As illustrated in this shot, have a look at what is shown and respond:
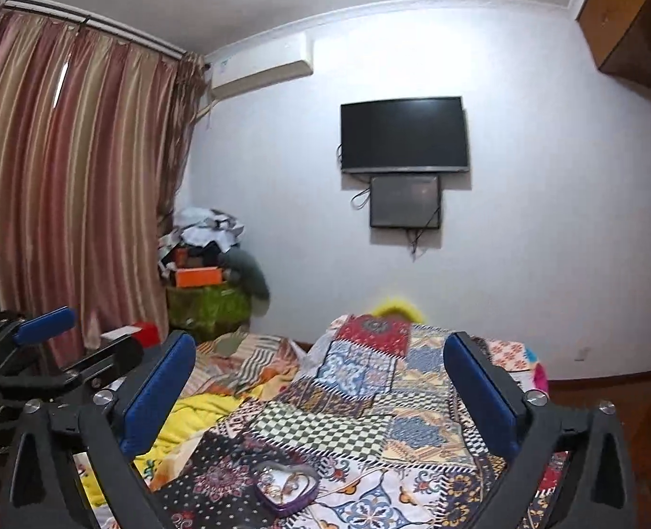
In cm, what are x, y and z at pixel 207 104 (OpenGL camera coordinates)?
(-98.2, 132.5, -205.7)

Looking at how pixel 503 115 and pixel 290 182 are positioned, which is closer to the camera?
pixel 503 115

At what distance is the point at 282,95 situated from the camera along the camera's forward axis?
179.9cm

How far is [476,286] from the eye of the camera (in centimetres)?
148.8

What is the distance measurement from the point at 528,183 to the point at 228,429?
170.9cm

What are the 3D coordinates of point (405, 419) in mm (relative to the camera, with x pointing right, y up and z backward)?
(171, -332, -551)

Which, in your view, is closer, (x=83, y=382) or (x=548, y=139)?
(x=83, y=382)

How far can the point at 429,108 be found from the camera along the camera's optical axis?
4.597 feet

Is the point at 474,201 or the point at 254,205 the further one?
the point at 254,205

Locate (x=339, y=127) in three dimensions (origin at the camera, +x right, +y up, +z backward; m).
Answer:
(0.090, 0.841, -1.677)

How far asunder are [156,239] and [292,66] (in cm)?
151.3

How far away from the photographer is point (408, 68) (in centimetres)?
145.3

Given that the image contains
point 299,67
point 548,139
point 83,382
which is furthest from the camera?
point 299,67

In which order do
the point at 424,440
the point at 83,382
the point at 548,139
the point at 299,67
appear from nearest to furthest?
the point at 83,382 < the point at 424,440 < the point at 548,139 < the point at 299,67

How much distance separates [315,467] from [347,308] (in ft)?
4.625

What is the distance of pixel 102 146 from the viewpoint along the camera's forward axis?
140.6 cm

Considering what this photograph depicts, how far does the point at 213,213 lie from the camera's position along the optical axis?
184.8 centimetres

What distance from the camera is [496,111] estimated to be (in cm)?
129.9

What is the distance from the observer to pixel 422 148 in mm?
1451

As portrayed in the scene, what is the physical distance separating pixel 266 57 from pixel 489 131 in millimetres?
1533

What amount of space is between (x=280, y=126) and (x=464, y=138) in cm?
118.8

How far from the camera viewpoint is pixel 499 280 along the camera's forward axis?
4.691 feet

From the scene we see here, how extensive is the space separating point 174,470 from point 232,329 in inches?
59.02
